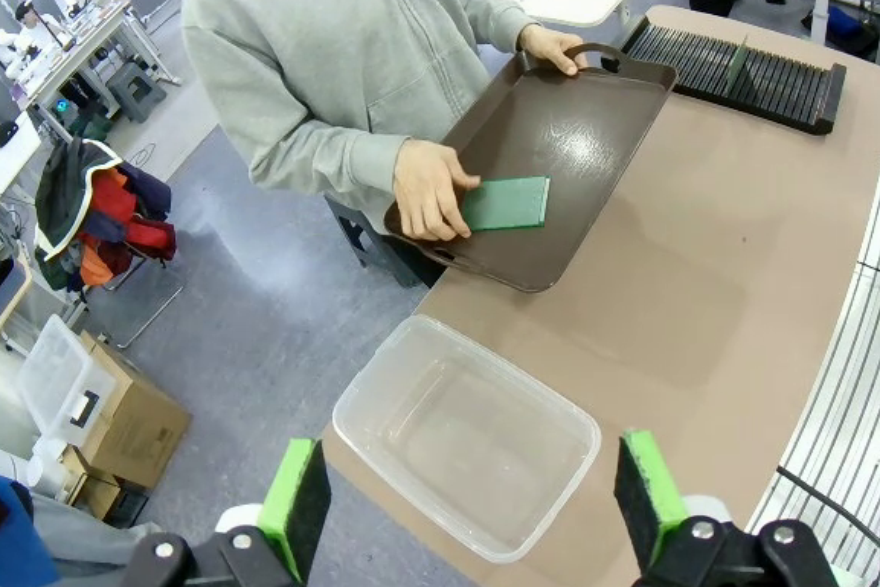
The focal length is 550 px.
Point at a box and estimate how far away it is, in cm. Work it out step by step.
Pixel: (472, 438)
Edge pixels: (412, 507), (513, 366)
Apparent span = √((513 - 412)² + (507 - 366)²) = 173 px
Actual span ≈ 21.7 cm
Depth = focal length × actual span / apparent span = 550 × 21.7 / 173 = 69.0 cm
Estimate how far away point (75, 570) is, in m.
1.302
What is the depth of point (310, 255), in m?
2.297
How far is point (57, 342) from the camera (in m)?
1.768
